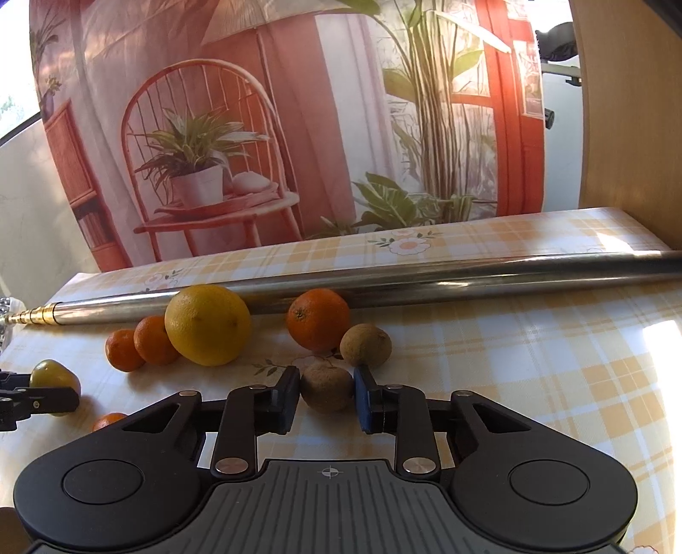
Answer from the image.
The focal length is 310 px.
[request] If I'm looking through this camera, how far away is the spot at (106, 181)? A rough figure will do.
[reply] Estimated at 65 centimeters.
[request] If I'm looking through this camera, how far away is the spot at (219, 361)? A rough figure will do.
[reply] Estimated at 19 centimeters.
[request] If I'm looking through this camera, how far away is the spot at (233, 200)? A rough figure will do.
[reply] Estimated at 65 centimeters.
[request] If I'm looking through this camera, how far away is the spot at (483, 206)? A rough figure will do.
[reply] Estimated at 54 centimeters.
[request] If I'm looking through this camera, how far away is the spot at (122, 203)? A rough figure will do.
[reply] Estimated at 69 centimeters.
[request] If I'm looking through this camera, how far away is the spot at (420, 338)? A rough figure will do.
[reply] Estimated at 19 centimeters.
